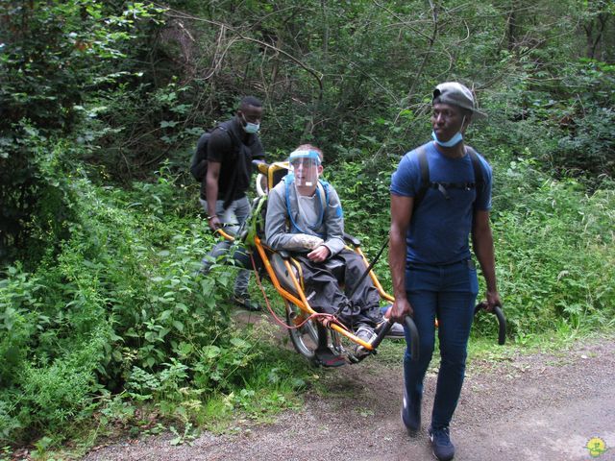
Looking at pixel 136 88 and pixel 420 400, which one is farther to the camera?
pixel 136 88

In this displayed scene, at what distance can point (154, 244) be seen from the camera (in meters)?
6.88

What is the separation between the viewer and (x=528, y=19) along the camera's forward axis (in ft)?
38.0

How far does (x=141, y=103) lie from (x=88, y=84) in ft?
13.4

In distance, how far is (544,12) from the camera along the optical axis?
10961 mm

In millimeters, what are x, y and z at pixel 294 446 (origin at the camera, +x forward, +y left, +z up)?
(3926, 86, -1438)

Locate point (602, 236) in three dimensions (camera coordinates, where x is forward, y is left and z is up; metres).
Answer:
(8.15, -4.08, -0.09)

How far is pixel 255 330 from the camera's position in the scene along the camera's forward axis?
5.25 m

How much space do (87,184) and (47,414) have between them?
2.10m

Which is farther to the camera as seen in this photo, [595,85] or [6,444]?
[595,85]

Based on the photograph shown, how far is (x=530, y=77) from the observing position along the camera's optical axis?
11594 mm

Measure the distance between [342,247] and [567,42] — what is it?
10.3 meters

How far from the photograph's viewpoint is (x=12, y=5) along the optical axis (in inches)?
190

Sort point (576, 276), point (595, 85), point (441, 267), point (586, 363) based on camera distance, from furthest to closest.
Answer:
point (595, 85), point (576, 276), point (586, 363), point (441, 267)

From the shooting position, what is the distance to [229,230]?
6.11 metres

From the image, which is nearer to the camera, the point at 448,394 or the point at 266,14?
the point at 448,394

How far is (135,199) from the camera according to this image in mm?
8156

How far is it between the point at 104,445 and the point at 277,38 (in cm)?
797

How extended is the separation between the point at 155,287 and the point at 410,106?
5.82m

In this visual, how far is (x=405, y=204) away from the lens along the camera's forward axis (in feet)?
11.5

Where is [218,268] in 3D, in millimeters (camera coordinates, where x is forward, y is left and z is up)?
(5062, 764, -326)

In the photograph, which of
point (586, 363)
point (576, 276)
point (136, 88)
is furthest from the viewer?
point (136, 88)

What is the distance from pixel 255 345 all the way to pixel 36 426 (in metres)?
1.76
